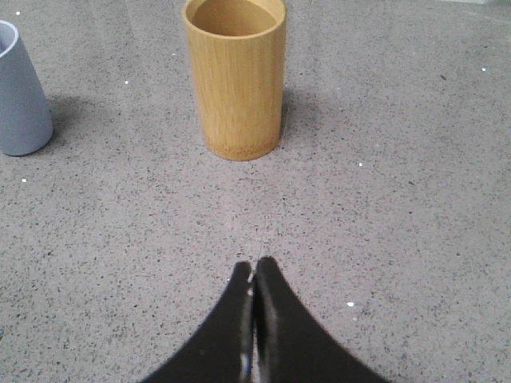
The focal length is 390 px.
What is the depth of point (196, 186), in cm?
35.6
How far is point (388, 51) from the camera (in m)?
0.492
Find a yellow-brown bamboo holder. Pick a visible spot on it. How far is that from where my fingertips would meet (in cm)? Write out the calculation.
Where the fingertips would meet: at (263, 290), depth ≈ 11.7 cm
Yellow-brown bamboo holder: at (219, 52), depth ≈ 28.6 cm
Forward = object depth - fingertip depth = 28.6 - 11.7 = 16.9 cm
Right of the fingertips ≈ -2.8 cm
Down from the fingertips ≈ -12.6 cm
Total distance = √(forward² + right² + down²) = √(16.9² + (-2.8)² + (-12.6)²) = 21.3 cm
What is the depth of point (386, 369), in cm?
25.9
